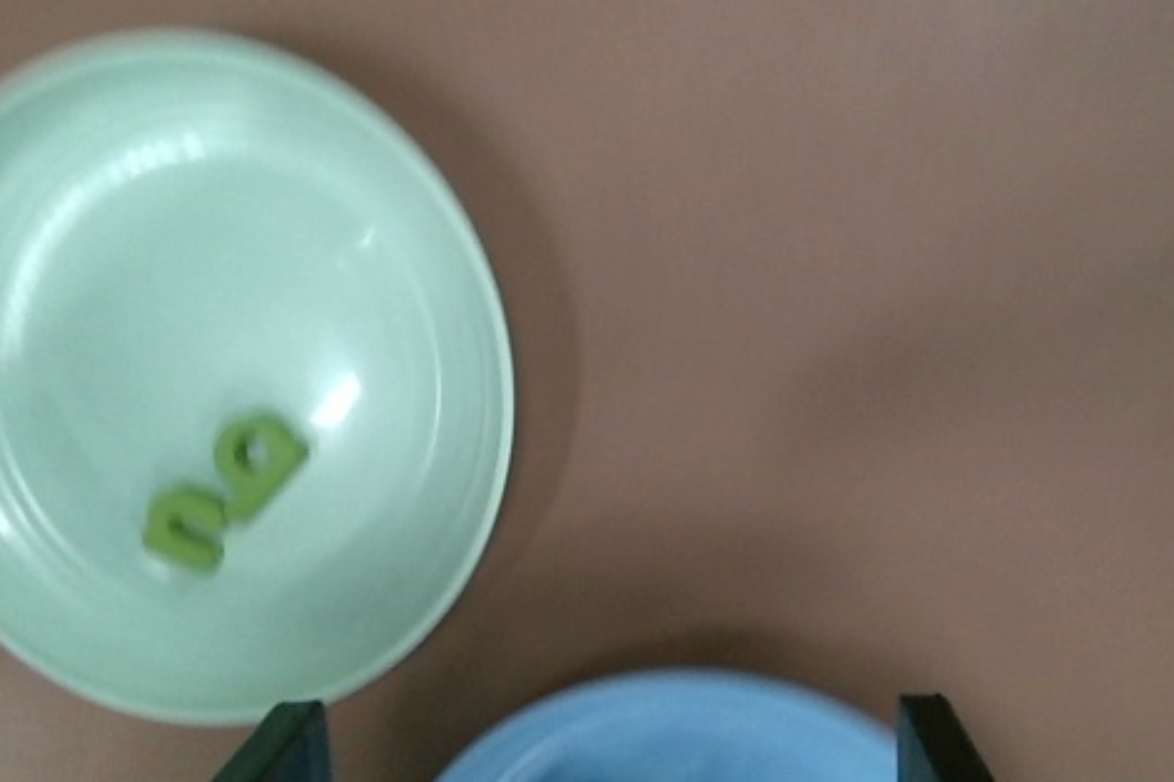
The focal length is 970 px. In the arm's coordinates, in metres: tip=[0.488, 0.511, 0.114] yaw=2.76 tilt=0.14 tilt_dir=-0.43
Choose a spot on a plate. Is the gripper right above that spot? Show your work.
Plate: at (193, 359)
Going straight down, the gripper lands at: (697, 514)
Error right in the picture ≈ -0.155 m
Error up in the picture ≈ 0.047 m
Picture right, in the arm's axes = (cos(yaw), sin(yaw)) = (cos(2.76), sin(2.76)) = (-0.928, 0.372)
Picture up, in the arm's axes = (-sin(yaw), cos(yaw)) = (-0.372, -0.928)
Move = error right × picture right + error up × picture up = -0.155 × (-0.928, 0.372) + 0.047 × (-0.372, -0.928) = (0.126, -0.101) m
New position = tip + move = (0.488, 0.511) + (0.126, -0.101) = (0.614, 0.410) m
Distance to move = √(0.126² + (-0.101)²) = 0.161 m
Lined up (within 0.02 m)? 0.161 ≥ 0.02, so no
